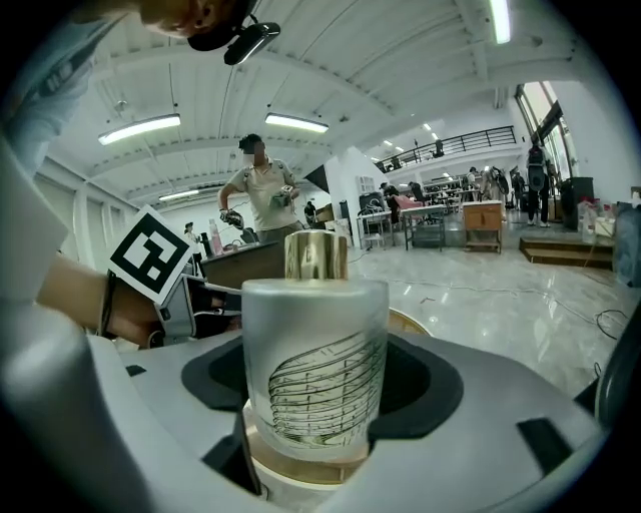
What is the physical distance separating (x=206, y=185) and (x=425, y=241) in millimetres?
6164

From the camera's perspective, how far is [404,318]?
45.2 centimetres

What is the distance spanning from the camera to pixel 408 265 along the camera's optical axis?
80.41 inches

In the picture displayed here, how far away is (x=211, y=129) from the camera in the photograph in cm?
192.2

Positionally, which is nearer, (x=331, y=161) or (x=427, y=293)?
(x=427, y=293)

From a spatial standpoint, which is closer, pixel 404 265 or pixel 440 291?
pixel 440 291

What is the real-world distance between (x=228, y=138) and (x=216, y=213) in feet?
10.247

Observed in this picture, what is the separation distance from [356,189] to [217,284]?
12.924 feet

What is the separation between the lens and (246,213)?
5102 millimetres

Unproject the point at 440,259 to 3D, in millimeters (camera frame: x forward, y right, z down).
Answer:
(1940, 1810, 83)

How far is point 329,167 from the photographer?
4.453 meters

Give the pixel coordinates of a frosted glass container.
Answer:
[315,366]

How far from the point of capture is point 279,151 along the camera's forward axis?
3516 millimetres

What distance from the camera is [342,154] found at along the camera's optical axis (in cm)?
369.2

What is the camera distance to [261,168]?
47.10 inches

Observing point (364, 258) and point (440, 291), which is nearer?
point (440, 291)

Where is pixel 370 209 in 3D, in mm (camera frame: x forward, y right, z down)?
(3220, 1122, -966)

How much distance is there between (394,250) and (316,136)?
126.02 inches
